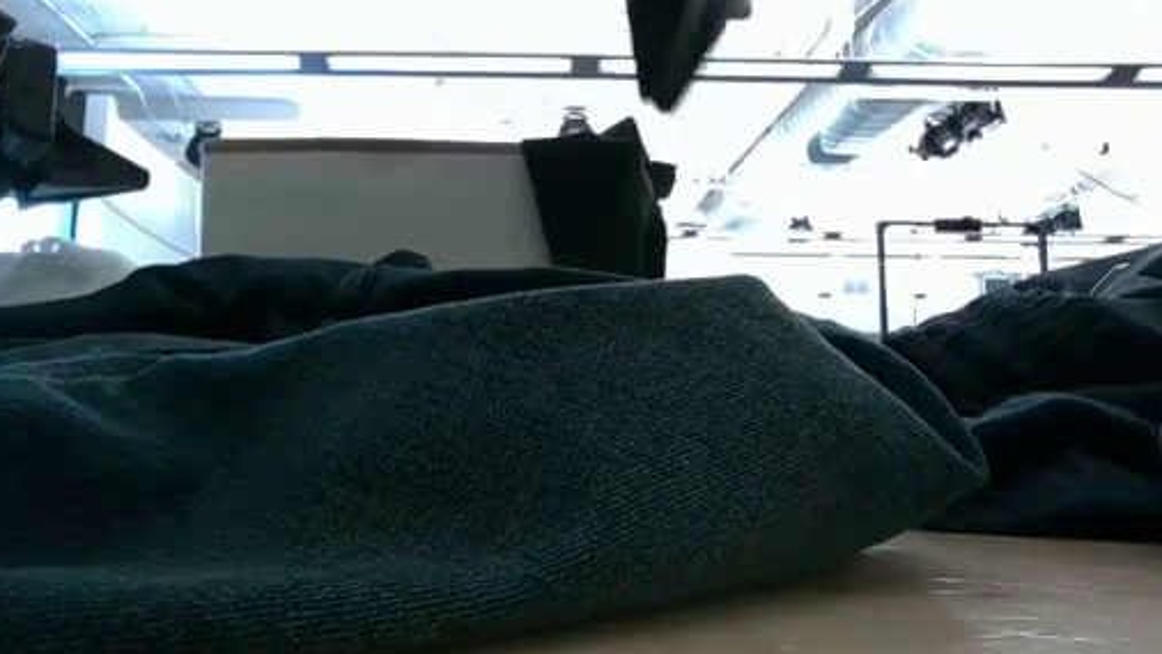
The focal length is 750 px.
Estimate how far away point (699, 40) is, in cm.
44.0
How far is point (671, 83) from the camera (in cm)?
44.6
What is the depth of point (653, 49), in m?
0.413
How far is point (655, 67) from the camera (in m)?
0.416
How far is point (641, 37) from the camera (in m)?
0.414
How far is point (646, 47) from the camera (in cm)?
41.4
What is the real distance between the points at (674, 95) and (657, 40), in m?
0.044
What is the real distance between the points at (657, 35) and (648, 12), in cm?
1.4
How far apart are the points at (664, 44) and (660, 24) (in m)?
0.011
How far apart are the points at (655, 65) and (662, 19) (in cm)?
2.4
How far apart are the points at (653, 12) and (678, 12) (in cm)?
1.6
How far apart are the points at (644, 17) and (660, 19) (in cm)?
0.9
